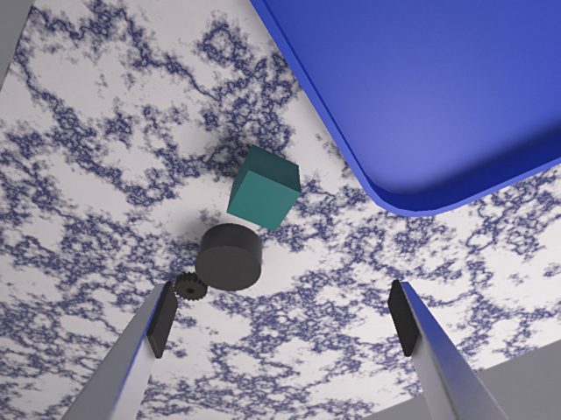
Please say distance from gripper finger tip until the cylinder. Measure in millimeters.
Something like 146 mm.

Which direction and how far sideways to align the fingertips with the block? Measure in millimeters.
11 mm to the left.

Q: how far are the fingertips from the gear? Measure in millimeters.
Something like 213 mm.

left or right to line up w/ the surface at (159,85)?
Left, no doubt.

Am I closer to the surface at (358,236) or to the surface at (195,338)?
The surface at (358,236).

